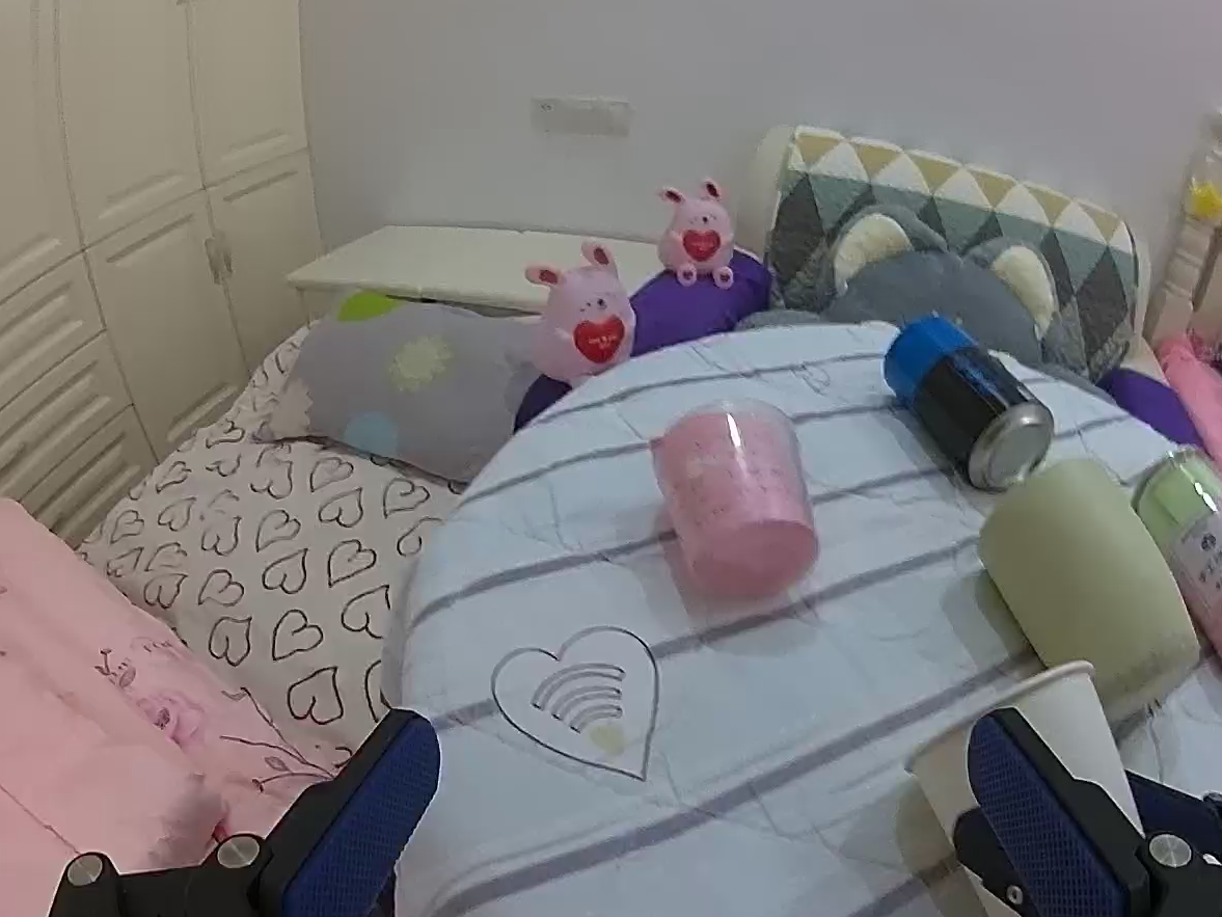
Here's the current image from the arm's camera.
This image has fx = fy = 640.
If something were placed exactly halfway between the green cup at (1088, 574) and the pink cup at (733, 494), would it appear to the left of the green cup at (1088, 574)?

yes

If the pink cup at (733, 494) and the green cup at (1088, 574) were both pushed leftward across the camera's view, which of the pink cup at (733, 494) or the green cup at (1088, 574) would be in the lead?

the pink cup

